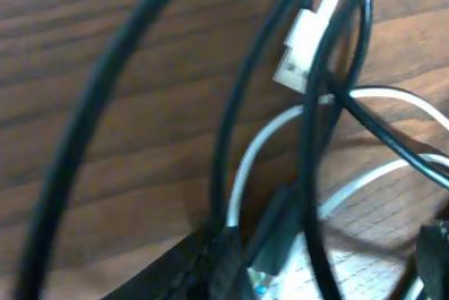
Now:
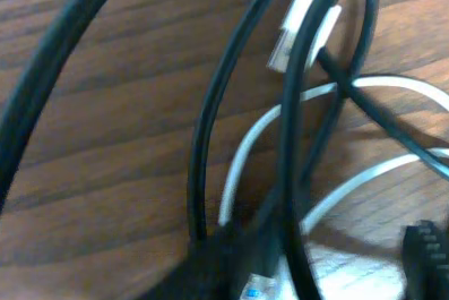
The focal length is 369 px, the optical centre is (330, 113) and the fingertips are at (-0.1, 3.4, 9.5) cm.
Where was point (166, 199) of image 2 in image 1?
[174, 205]
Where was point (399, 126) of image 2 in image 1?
[391, 133]
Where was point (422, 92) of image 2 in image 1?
[411, 102]
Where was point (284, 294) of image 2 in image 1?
[288, 291]
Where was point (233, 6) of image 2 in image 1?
[235, 22]
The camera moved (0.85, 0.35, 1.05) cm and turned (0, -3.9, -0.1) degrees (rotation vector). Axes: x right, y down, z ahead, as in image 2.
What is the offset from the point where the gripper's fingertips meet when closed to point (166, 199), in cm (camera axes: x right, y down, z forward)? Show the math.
In image 1: (174, 205)
Lens distortion: small
With the camera's turn undone = (174, 205) rotated by (0, 3.9, 0.1) degrees = (203, 202)
Parallax in x = 203 - 166 = 37 px
Pixels from centre = 203 - 330 = -127 px
Depth = (focal length * move right - pixels from centre * move ahead) / parallax = (369 * 0.85 - (-127) * 1.05) / 37 = (313.65 - (-133.35)) / 37 = 447 / 37 = 12.1 cm
Right of the camera = (x - centre x) * depth / focal length = (166 - 330) * 12.1 / 369 = -5.4 cm
Down from the camera = (y - centre y) * depth / focal length = (199 - 113) * 12.1 / 369 = 2.8 cm
From the fingertips = (right, down, depth) - fingertips = (-5.4, 2.8, 12.1) - (-0.1, 3.4, 9.5) = (-5.3, -0.6, 2.6) cm
Between the fingers? no
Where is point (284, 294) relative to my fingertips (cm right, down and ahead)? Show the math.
In image 1: (288, 291)
Lens distortion: small
With the camera's turn undone = (288, 291) rotated by (0, 3.9, 0.1) degrees = (313, 290)
Parallax in x = 313 - 284 = 29 px
Pixels from centre = 313 - 330 = -17 px
Depth = (focal length * move right - pixels from centre * move ahead) / parallax = (369 * 0.85 - (-17) * 1.05) / 29 = (313.65 - (-17.85)) / 29 = 331.5 / 29 = 11.4 cm
Right of the camera = (x - centre x) * depth / focal length = (284 - 330) * 11.4 / 369 = -1.4 cm
Down from the camera = (y - centre y) * depth / focal length = (294 - 113) * 11.4 / 369 = 5.6 cm
From the fingertips = (right, down, depth) - fingertips = (-1.4, 5.6, 11.4) - (-0.1, 3.4, 9.5) = (-1.3, 2.2, 1.9) cm
Between the fingers? no
